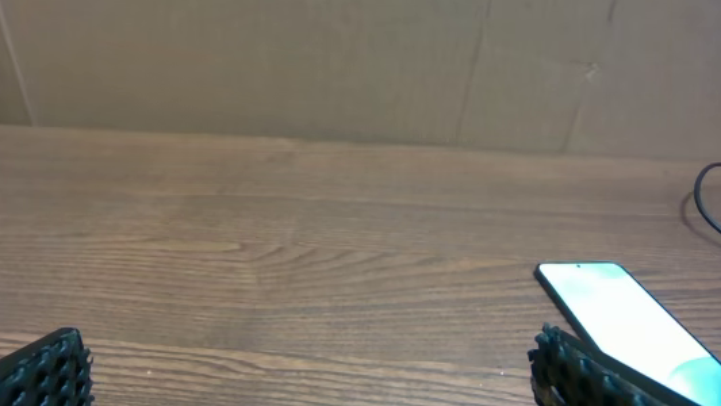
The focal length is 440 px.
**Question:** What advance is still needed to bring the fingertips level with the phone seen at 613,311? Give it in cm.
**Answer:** 18.7 centimeters

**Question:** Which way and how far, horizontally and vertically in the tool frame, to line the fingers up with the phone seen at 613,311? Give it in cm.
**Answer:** right by 23.7 centimeters; down by 14.9 centimeters

